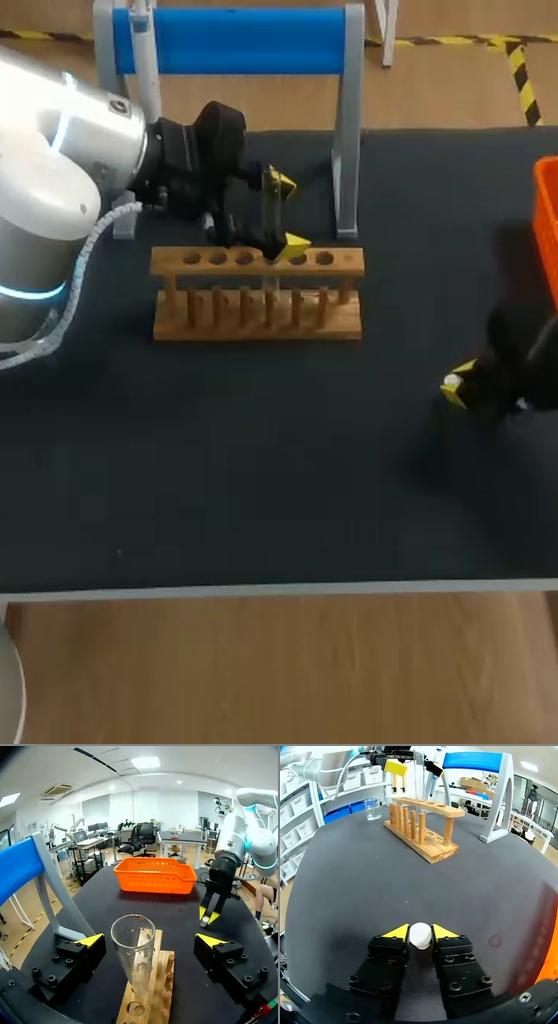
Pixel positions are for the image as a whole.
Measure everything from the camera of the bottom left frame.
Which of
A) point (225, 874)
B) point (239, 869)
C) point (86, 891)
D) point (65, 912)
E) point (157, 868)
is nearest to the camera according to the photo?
point (225, 874)

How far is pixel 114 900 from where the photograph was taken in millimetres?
425

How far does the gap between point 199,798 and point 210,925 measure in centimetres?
543.1

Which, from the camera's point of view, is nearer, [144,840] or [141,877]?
[141,877]

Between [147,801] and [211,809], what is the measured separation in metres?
2.657

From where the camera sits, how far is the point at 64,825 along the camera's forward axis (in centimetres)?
429.9

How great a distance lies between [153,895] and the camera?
0.434 metres

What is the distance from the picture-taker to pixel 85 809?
189.61 inches

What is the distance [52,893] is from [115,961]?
2.429 metres

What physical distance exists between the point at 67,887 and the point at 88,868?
1.921ft

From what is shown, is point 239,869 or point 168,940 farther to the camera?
point 239,869

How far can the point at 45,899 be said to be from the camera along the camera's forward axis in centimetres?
22.8

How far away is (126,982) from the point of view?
0.184 m

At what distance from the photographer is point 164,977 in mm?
174

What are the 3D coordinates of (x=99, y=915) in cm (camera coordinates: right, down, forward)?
(-12.3, 9.3, 36.1)

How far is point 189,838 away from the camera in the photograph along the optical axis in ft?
5.418

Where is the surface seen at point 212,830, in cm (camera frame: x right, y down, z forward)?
(282.3, -221.4, 387.4)

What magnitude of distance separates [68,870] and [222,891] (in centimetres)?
347.6

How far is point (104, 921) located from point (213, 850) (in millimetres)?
4708

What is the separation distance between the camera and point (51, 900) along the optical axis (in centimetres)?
180.5

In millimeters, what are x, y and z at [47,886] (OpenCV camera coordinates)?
(-2144, 3, 2302)

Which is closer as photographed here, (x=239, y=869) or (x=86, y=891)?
(x=86, y=891)

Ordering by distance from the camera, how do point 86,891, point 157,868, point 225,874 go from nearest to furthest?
point 225,874 < point 86,891 < point 157,868
